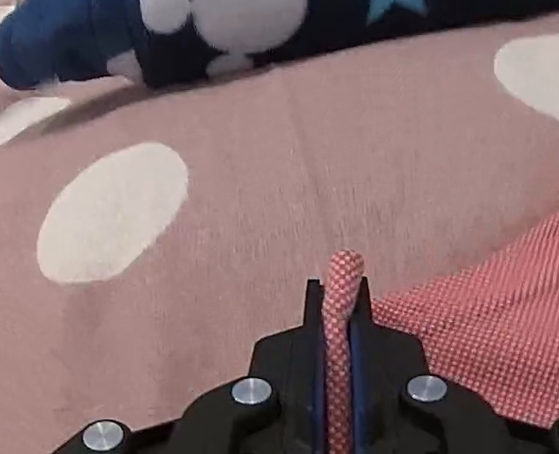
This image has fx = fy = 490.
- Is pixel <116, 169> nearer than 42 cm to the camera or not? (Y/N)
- Y.
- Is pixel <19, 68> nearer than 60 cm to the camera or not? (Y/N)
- Y.
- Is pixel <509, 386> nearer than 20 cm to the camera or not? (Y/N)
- Y.
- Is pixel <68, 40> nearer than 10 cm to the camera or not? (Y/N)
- N.
